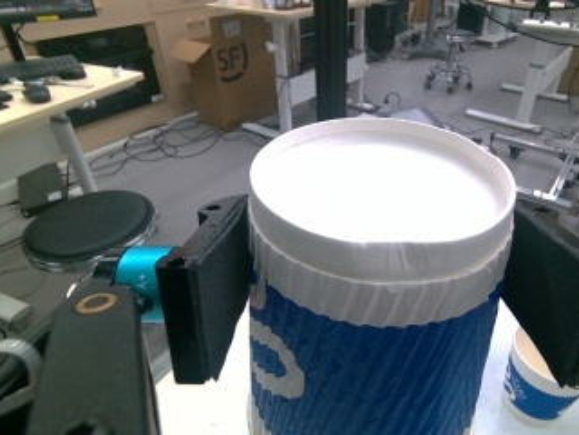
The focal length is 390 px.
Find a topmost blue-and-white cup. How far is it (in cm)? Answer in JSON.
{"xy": [379, 299], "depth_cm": 7.0}
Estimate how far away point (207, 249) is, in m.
0.077
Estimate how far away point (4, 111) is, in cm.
108.8
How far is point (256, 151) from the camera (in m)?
2.281
